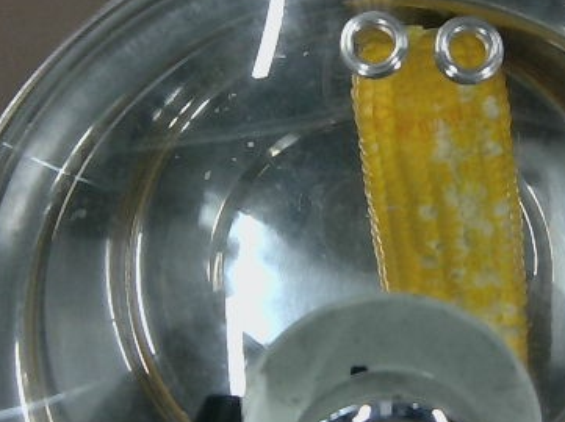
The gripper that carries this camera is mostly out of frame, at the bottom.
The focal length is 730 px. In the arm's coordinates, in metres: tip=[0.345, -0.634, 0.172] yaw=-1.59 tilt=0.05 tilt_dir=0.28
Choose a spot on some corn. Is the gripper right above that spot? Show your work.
Corn: at (434, 133)
Where the gripper would land: (419, 417)
Offset right in the picture ≈ 0.009 m
Offset up in the picture ≈ 0.060 m
Picture right, in the arm's axes = (cos(yaw), sin(yaw)) = (cos(-1.59), sin(-1.59)) = (-0.019, -1.000)
Picture up, in the arm's axes = (-sin(yaw), cos(yaw)) = (1.000, -0.019)
Move = offset right · picture right + offset up · picture up = 0.009 · (-0.019, -1.000) + 0.060 · (1.000, -0.019) = (0.060, -0.010) m
New position = tip + move = (0.345, -0.634) + (0.060, -0.010) = (0.405, -0.644) m
Length of the move = √(0.060² + (-0.010)²) = 0.061 m
Lined up (within 0.02 m)? 0.061 ≥ 0.02, so no
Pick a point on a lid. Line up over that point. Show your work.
Lid: at (163, 207)
Where the gripper would land: (419, 417)
Offset right in the picture ≈ -0.092 m
Offset up in the picture ≈ 0.032 m
Picture right, in the arm's axes = (cos(yaw), sin(yaw)) = (cos(-1.59), sin(-1.59)) = (-0.019, -1.000)
Picture up, in the arm's axes = (-sin(yaw), cos(yaw)) = (1.000, -0.019)
Move = offset right · picture right + offset up · picture up = -0.092 · (-0.019, -1.000) + 0.032 · (1.000, -0.019) = (0.034, 0.091) m
New position = tip + move = (0.345, -0.634) + (0.034, 0.091) = (0.379, -0.543) m
Length of the move = √(0.034² + 0.091²) = 0.097 m
Already lined up (within 0.02 m)? 0.097 ≥ 0.02, so no
